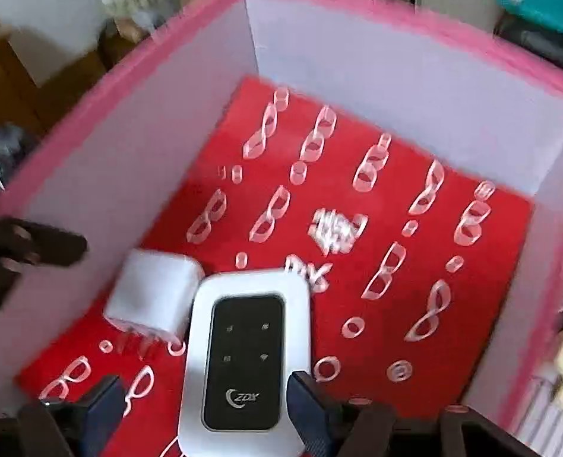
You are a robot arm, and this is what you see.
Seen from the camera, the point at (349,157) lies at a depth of 27.6 cm.
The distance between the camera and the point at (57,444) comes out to 6.6 cm.
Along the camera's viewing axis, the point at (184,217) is 27.5 cm out.
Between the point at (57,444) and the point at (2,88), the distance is 112.0 cm.
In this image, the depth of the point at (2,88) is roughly 89.9 cm.
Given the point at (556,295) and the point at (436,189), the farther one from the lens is the point at (436,189).
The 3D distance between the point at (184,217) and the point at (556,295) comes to 21.5 cm.
